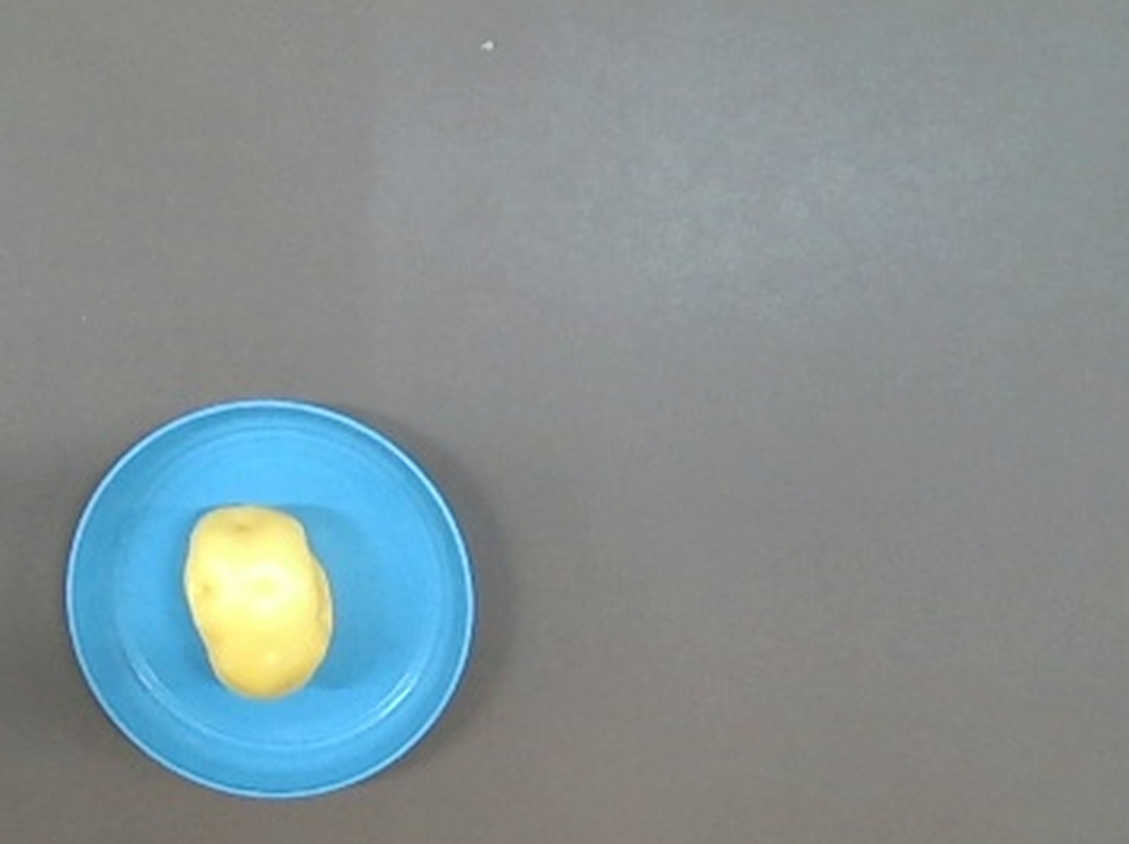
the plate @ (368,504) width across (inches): 8
